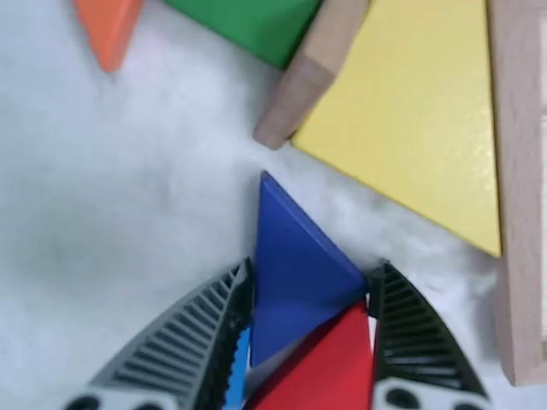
Q1. From where this photo was taken, how far away is the blue triangle at (291,256)? Answer in a sentence.
A1. The range from the camera to the blue triangle at (291,256) is 0.111 metres.

Q2. So which is further, the red triangle at (321,371) or the large yellow triangle at (410,119)? Answer in a sentence.
A2. Of the red triangle at (321,371) and the large yellow triangle at (410,119), the camera is farther from the red triangle.

Q3. How far back from the lens is point (333,310)? Answer in a sentence.
A3. From the viewpoint of this photo, point (333,310) is 0.120 metres away.

Q4. please estimate depth for point (136,133)
Answer in a sentence.
A4. From the viewpoint of this photo, point (136,133) is 0.100 metres away.

